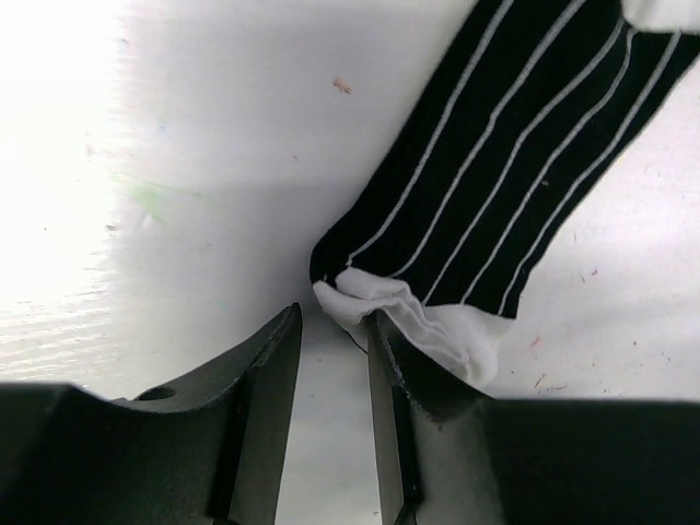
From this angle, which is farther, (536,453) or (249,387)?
(249,387)

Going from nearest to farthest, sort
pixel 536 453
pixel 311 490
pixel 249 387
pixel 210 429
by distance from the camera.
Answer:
pixel 536 453 → pixel 210 429 → pixel 249 387 → pixel 311 490

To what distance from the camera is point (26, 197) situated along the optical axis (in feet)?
0.363

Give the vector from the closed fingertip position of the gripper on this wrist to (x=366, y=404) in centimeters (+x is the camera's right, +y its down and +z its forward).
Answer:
(1.4, 4.2, 3.3)

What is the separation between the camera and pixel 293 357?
12.8cm

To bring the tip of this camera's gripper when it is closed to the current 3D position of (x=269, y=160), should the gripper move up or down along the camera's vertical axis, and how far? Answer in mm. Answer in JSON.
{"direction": "up", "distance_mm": 49}

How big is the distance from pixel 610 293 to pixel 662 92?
0.091m

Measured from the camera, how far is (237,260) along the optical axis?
13.7 centimetres

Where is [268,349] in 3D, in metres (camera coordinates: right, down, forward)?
(-0.019, 0.020, 0.101)

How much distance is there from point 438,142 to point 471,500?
0.125 m

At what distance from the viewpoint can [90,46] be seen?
102 mm

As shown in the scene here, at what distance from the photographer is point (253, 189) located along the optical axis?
129mm

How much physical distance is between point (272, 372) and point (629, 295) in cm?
19.4

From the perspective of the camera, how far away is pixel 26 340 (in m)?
0.126

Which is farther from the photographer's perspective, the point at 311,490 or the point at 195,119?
the point at 311,490

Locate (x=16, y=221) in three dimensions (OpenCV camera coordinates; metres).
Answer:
(-0.088, -0.012, 0.112)

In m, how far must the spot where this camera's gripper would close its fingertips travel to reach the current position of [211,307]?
0.040

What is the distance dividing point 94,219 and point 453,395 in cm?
10.5

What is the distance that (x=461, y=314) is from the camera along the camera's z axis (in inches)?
6.62

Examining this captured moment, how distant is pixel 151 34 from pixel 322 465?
17.3 cm

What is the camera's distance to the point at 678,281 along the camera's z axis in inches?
8.64

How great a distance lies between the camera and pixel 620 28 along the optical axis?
144 millimetres

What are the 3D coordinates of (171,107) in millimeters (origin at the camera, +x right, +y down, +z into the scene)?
(-47, -42, 113)

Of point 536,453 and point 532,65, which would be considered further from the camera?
point 532,65

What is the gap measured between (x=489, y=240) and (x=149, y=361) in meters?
0.128

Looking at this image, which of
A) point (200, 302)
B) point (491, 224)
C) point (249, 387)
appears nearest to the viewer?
point (249, 387)

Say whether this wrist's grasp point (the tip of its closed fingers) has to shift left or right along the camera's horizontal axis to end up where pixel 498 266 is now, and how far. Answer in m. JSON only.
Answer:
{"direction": "right", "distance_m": 0.065}
